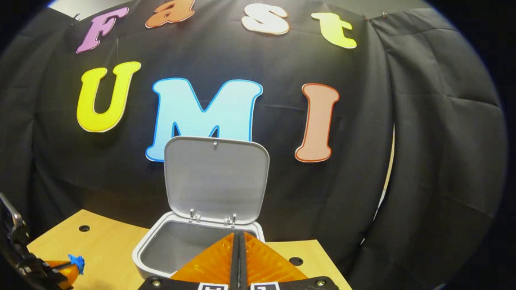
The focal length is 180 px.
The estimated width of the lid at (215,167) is 18.5 centimetres.
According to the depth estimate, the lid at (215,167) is 30.9 centimetres from the camera.
